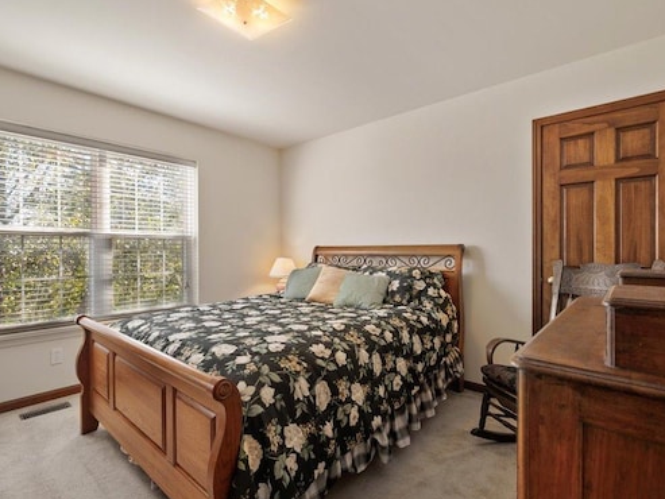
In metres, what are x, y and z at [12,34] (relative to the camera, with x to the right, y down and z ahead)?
(-2.00, -1.34, 2.20)

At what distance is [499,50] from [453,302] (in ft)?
6.26

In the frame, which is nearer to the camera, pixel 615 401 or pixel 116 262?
pixel 615 401

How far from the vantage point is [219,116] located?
3.59 meters

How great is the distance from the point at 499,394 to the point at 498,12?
2160 millimetres

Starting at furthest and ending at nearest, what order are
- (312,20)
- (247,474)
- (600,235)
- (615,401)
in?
(600,235)
(312,20)
(247,474)
(615,401)

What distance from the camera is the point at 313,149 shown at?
4.39m

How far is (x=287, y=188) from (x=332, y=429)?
349cm

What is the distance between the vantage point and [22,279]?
2738 mm

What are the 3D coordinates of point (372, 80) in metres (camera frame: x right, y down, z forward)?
(0.32, -1.35, 2.88)

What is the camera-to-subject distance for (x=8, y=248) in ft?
8.78

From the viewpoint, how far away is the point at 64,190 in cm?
295

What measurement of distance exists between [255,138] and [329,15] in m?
2.41

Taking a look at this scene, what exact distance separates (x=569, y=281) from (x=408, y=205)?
1505mm

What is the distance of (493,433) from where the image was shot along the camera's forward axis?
7.34 feet

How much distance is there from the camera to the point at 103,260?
3.17 m

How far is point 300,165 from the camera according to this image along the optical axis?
14.9 ft

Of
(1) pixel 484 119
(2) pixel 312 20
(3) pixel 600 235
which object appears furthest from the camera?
(1) pixel 484 119

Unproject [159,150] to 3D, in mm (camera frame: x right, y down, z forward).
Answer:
(-1707, -977, 3504)

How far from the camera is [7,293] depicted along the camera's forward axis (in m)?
2.66

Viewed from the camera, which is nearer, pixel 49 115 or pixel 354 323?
pixel 354 323

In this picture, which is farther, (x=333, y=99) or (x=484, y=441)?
(x=333, y=99)

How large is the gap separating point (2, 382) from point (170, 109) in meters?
2.63
